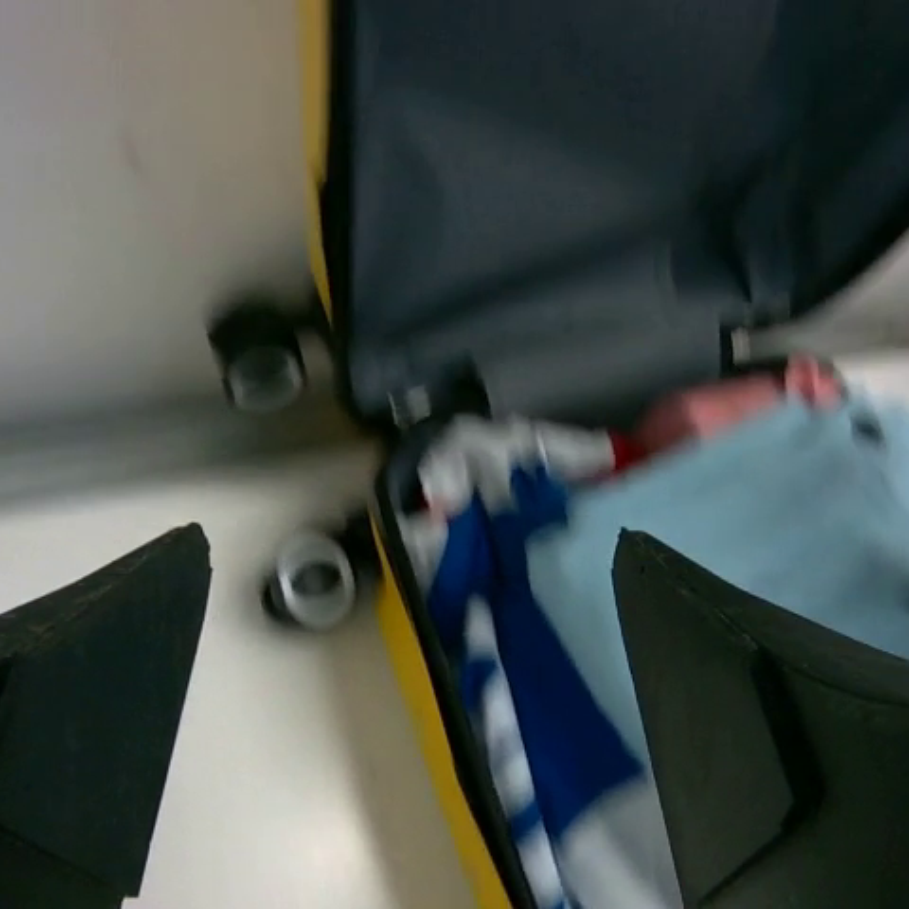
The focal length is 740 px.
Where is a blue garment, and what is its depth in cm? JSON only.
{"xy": [832, 512], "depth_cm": 40.8}
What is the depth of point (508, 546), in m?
0.414
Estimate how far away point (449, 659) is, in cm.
39.9
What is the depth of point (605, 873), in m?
0.368
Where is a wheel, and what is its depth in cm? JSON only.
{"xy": [256, 345], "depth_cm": 45.3}
